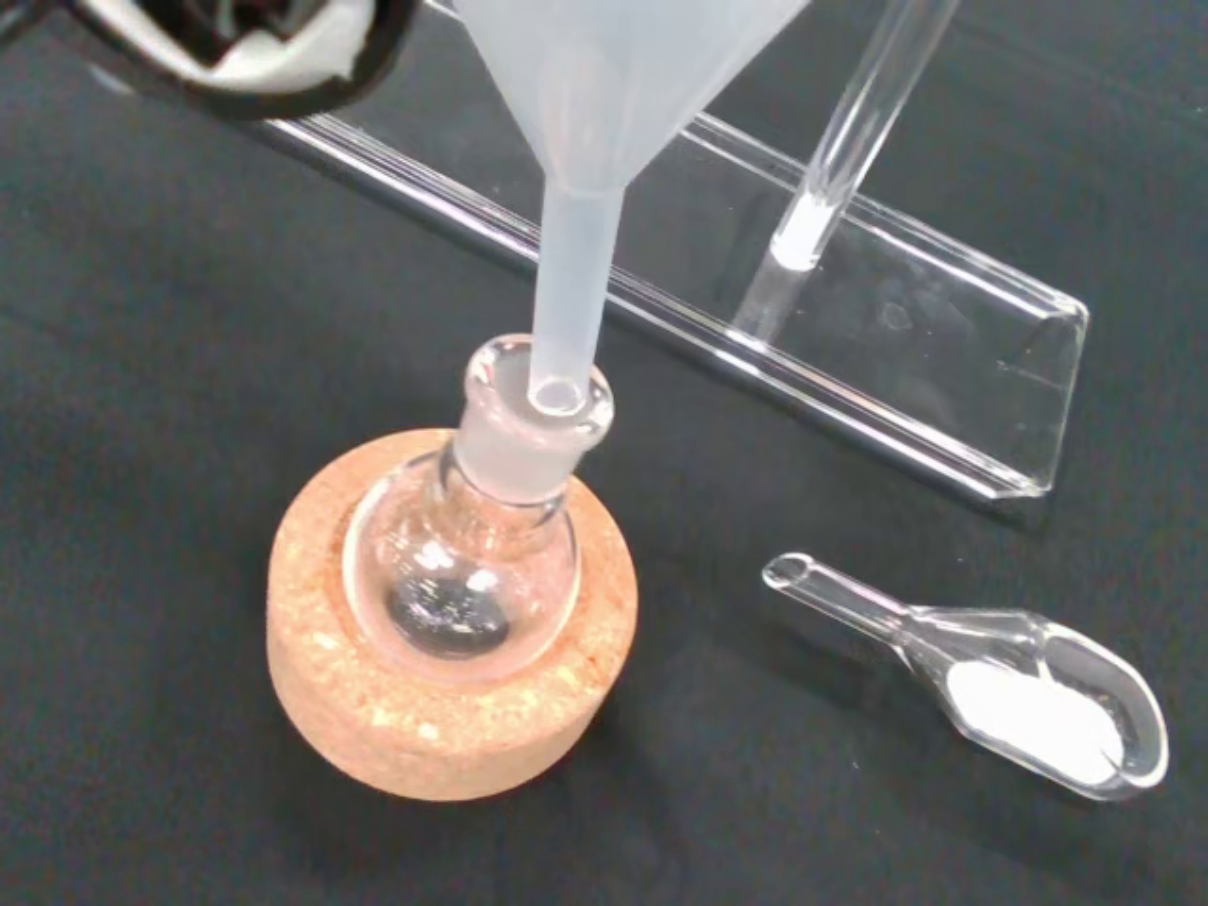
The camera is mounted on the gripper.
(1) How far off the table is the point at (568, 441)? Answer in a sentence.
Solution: Its height is 9.0 centimetres.
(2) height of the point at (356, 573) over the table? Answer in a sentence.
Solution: Its height is 3.3 centimetres.
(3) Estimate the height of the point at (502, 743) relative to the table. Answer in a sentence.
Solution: Its height is 2.8 centimetres.
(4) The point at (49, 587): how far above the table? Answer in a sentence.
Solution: Its height is 0.0 centimetres.
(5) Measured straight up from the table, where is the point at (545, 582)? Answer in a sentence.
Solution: It's 4.1 centimetres up.
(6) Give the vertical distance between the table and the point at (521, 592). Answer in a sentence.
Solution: It's 4.1 centimetres up.
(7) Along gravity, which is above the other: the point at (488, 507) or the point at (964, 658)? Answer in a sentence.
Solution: It's the point at (488, 507).
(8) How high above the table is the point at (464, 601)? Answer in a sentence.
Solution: It's 3.8 centimetres up.
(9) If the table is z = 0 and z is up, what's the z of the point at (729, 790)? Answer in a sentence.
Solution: It's 0.0 centimetres up.
